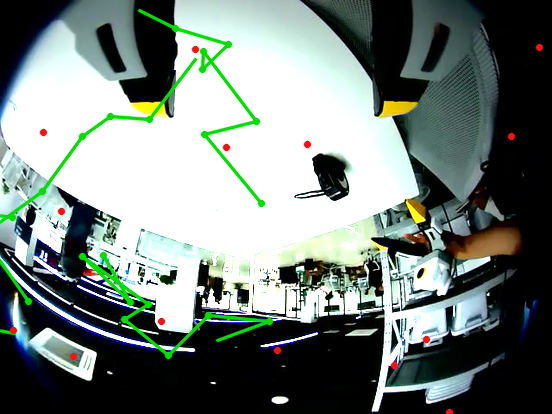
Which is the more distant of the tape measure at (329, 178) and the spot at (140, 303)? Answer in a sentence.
My answer is the spot at (140, 303).

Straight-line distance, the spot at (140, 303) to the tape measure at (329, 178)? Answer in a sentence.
It's about 689.3 centimeters.

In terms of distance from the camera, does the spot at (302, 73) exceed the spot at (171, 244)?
no

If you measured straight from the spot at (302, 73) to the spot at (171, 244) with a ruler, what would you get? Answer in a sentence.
They're about 116.2 centimeters apart.

